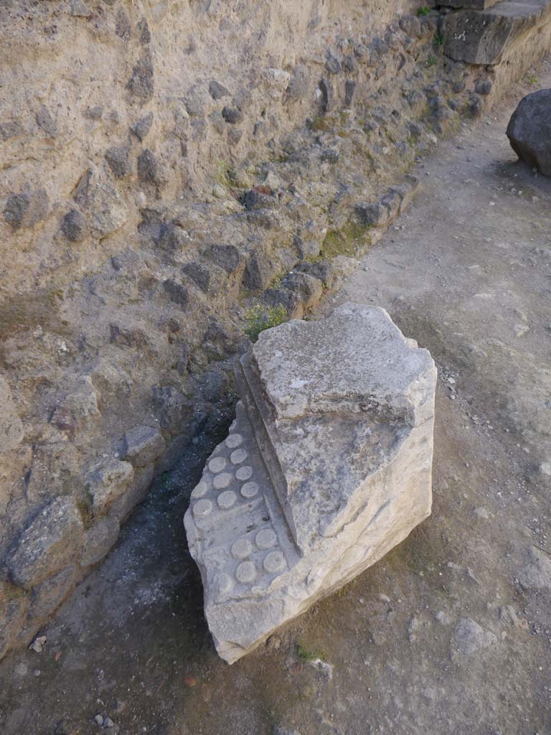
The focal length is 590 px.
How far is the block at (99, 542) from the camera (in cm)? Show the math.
Edge pixels: (114, 517), (81, 566)
Physical size: about 17.4 cm
Apparent size = sqrt((114 - 81)^2 + (566 - 517)^2) = 59 px
Distance from the camera = focal length * physical size / apparent size = 590 * 17.4 / 59 = 174.0 cm
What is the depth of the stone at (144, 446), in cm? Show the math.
Edge pixels: (123, 446), (165, 446)
Physical size: about 13.6 cm
Apparent size = 165 - 123 = 42 px
Distance from the camera = focal length * physical size / apparent size = 590 * 13.6 / 42 = 191.0 cm
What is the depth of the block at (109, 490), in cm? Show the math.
Edge pixels: (88, 506), (133, 466)
Physical size: about 17.9 cm
Apparent size = sqrt((133 - 88)^2 + (506 - 466)^2) = 60 px
Distance from the camera = focal length * physical size / apparent size = 590 * 17.9 / 60 = 176.0 cm
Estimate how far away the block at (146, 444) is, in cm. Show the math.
Edge pixels: (123, 446), (165, 446)
Physical size: about 13.6 cm
Apparent size = 165 - 123 = 42 px
Distance from the camera = focal length * physical size / apparent size = 590 * 13.6 / 42 = 191.0 cm
